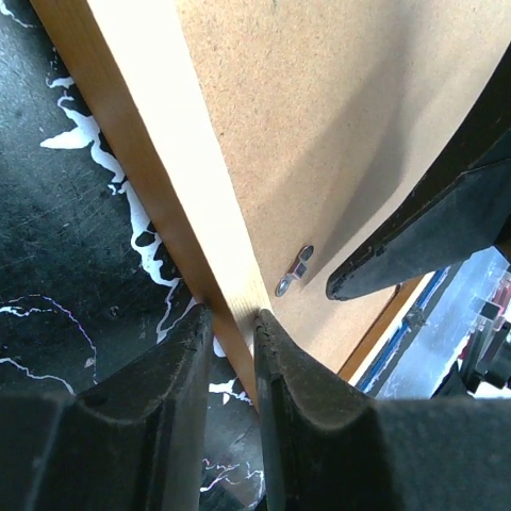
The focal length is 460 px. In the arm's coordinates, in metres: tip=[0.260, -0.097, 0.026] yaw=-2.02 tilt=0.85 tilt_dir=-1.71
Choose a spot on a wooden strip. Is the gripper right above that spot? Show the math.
Wooden strip: pixel (118, 42)
Where the gripper would land: (230, 314)
Error right in the picture ≈ -0.031 m
Error up in the picture ≈ 0.087 m
Picture right, in the arm's axes = (cos(yaw), sin(yaw)) = (cos(-2.02), sin(-2.02)) = (-0.434, -0.901)
Picture up, in the arm's axes = (-sin(yaw), cos(yaw)) = (0.901, -0.434)
Move = error right × picture right + error up × picture up = -0.031 × (-0.434, -0.901) + 0.087 × (0.901, -0.434) = (0.092, -0.010) m
New position = tip + move = (0.260, -0.097) + (0.092, -0.010) = (0.352, -0.107) m
Distance to move = √(0.092² + (-0.010)²) = 0.093 m
Lined up (within 0.02 m)? 0.093 ≥ 0.02, so no
